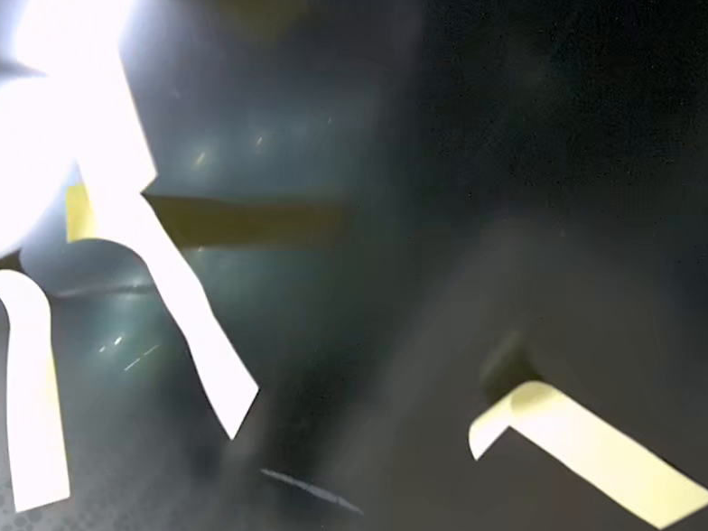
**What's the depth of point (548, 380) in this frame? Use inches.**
Maybe 5.8 inches.

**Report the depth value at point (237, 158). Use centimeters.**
It's roughly 13.5 centimeters from the lens.

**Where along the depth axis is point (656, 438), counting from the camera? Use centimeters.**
Close to 14.8 centimeters.

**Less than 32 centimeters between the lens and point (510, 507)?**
yes

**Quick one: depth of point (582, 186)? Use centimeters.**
I'd say 11.5 centimeters.

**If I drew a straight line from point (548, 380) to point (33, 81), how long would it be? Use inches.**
Around 5.4 inches.

